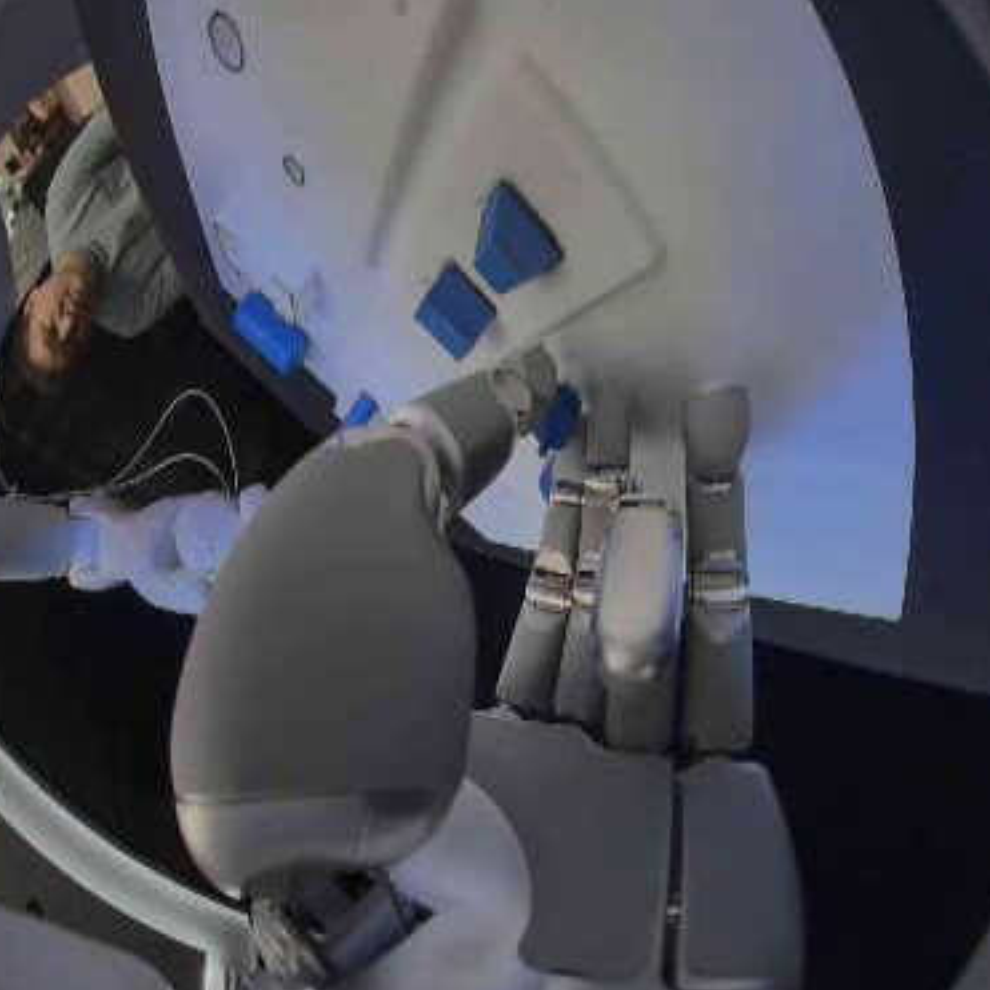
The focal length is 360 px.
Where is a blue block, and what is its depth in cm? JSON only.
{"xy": [513, 246], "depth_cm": 8.2}
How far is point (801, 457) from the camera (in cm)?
9.2
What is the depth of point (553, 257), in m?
0.088
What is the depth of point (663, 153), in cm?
6.1
